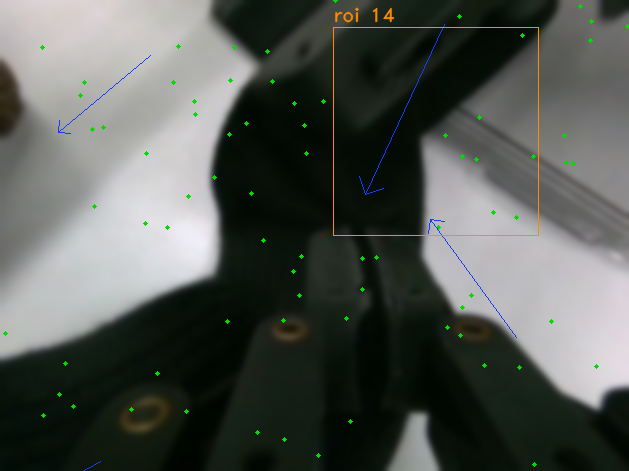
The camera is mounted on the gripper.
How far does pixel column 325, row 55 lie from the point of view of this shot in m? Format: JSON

{"answer_m": 0.069}

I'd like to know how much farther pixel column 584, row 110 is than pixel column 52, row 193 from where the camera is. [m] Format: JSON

{"answer_m": 0.040}

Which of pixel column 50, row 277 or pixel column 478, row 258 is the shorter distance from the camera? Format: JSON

{"answer": "pixel column 50, row 277"}

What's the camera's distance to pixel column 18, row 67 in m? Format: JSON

{"answer_m": 0.126}

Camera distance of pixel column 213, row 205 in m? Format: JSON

{"answer_m": 0.119}

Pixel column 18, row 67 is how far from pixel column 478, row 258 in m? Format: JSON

{"answer_m": 0.148}

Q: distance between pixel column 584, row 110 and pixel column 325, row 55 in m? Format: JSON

{"answer_m": 0.129}

